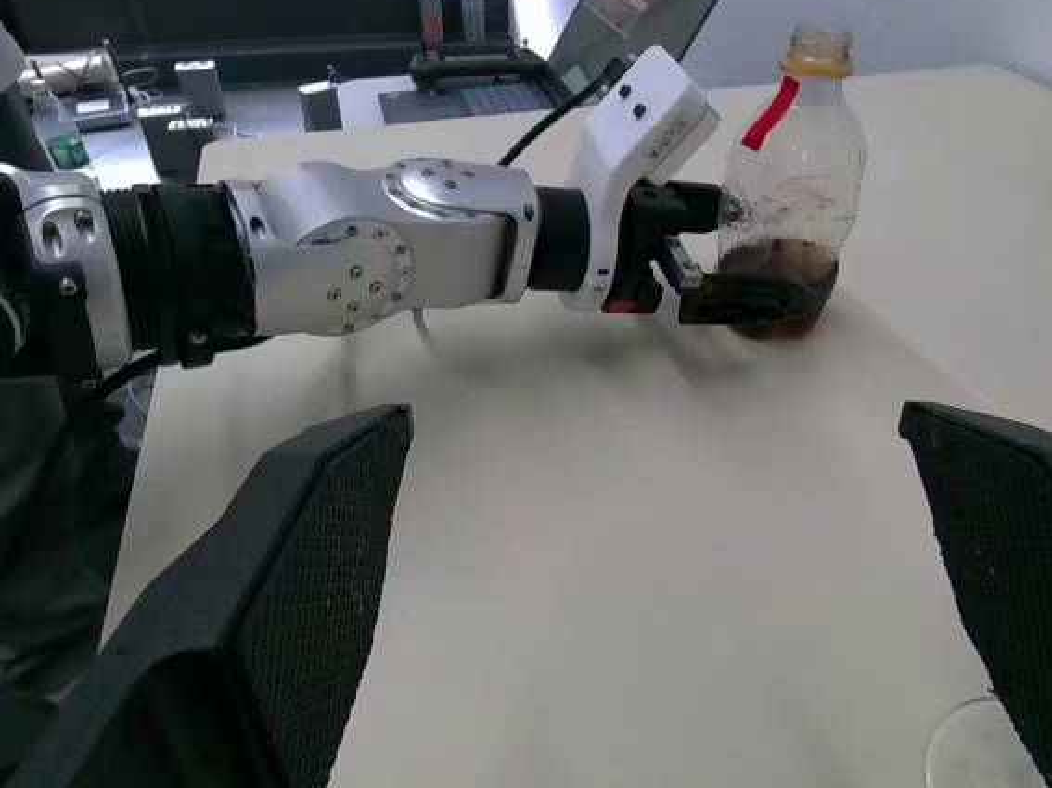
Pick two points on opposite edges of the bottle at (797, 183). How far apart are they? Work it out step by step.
True size ≈ 6.4 cm
Edge pixels: (727, 171), (858, 194)
Size in the image = √((858 - 727)² + (194 - 171)²) = 133 px
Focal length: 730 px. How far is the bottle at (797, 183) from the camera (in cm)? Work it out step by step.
Depth = focal length · true size / size in the image = 730 · 6.4 / 133 = 35.1 cm
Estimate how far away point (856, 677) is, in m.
0.249
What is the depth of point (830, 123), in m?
0.330
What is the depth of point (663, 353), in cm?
38.4
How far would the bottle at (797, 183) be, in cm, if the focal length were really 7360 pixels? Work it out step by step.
Depth = focal length · true size / size in the image = 7360 · 6.4 / 133 = 354.2 cm
